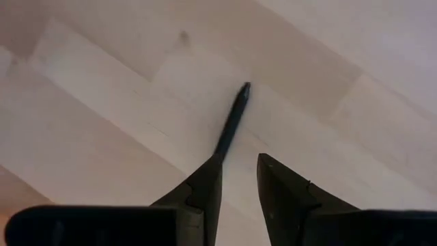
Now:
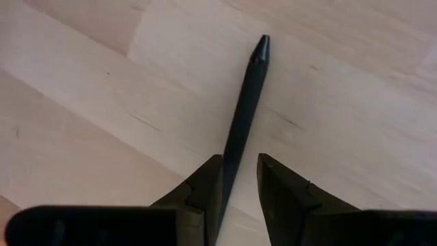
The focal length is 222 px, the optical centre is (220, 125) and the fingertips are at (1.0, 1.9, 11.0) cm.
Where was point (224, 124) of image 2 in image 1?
[214, 135]
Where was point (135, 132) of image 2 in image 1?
[150, 137]
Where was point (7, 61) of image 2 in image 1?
[52, 71]
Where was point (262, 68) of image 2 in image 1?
[243, 102]
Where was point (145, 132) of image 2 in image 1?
[158, 137]
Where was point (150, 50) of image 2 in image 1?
[169, 80]
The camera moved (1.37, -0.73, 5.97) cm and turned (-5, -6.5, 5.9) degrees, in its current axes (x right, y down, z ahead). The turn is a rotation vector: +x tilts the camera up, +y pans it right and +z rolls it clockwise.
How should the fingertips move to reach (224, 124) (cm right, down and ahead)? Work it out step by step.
Match in image 1: (214, 135)
Lens distortion: small
Without the rotation = (214, 135) rotated by (5, 6.5, -5.9) degrees = (239, 115)
Disparity in x = 239 − 224 = 15 px
Pixels from centre = 239 − 220 = 19 px
Depth = (focal length × move right − pixels from centre × move ahead) ÷ disparity = (222 × 1.37 − 19 × 5.97) ÷ 15 = (304.14 − 113.43) ÷ 15 = 190.71 ÷ 15 = 12.7 cm
Right of the camera = (x − centre x) × depth ÷ focal length = (224 − 220) × 12.7 ÷ 222 = 0.2 cm
Down from the camera = (y − centre y) × depth ÷ focal length = (124 − 125) × 12.7 ÷ 222 = -0.1 cm
From the fingertips = (right, down, depth) − fingertips = (0.2, -0.1, 12.7) − (1.0, 1.9, 11.0) = (-0.8, -2.0, 1.7) cm
Would closing now pinch that exact spot? no
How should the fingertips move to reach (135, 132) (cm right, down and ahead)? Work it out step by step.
Match in image 1: (150, 137)
Lens distortion: small
Without the rotation = (150, 137) rotated by (5, 6.5, -5.9) degrees = (177, 123)
Disparity in x = 177 − 135 = 42 px
Pixels from centre = 177 − 220 = -43 px
Depth = (focal length × move right − pixels from centre × move ahead) ÷ disparity = (222 × 1.37 − (-43) × 5.97) ÷ 42 = (304.14 − (-256.71)) ÷ 42 = 560.85 ÷ 42 = 13.4 cm
Right of the camera = (x − centre x) × depth ÷ focal length = (135 − 220) × 13.4 ÷ 222 = -5.1 cm
Down from the camera = (y − centre y) × depth ÷ focal length = (132 − 125) × 13.4 ÷ 222 = 0.4 cm
From the fingertips = (right, down, depth) − fingertips = (-5.1, 0.4, 13.4) − (1.0, 1.9, 11.0) = (-6.1, -1.5, 2.4) cm
Would closing now pinch that exact spot? no
